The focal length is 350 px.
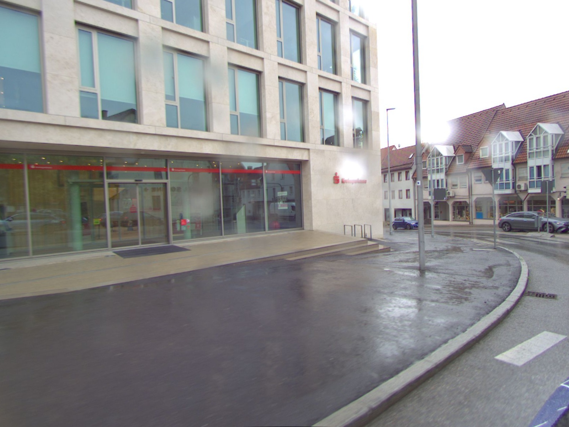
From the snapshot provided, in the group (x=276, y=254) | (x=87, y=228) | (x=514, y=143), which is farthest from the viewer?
(x=514, y=143)

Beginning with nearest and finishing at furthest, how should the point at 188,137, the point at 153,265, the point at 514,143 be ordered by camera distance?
the point at 153,265 < the point at 188,137 < the point at 514,143

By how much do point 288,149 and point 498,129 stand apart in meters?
36.5

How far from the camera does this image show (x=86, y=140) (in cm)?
1123

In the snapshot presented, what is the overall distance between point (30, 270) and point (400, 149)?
2227 inches

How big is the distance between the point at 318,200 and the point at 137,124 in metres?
9.32

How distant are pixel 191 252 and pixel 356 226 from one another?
11172 mm

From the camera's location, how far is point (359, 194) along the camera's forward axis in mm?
20378

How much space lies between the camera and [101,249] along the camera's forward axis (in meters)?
12.7

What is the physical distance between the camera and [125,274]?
831cm

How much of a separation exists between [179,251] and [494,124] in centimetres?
4428

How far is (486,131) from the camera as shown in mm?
43859

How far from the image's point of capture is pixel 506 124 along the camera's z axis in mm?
41261

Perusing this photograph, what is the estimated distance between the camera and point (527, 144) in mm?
36820

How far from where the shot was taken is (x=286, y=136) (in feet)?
55.7

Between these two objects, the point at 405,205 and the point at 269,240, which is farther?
the point at 405,205

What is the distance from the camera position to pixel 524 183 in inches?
1424

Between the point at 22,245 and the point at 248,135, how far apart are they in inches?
350

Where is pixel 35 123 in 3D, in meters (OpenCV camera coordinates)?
(-7.26, -2.52, 10.35)

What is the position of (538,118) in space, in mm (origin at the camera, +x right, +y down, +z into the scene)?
(27437, -9905, 37728)

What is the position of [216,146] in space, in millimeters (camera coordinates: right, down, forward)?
(-2751, -2617, 14307)

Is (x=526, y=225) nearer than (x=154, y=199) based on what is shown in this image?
Yes

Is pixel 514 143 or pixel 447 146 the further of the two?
pixel 447 146
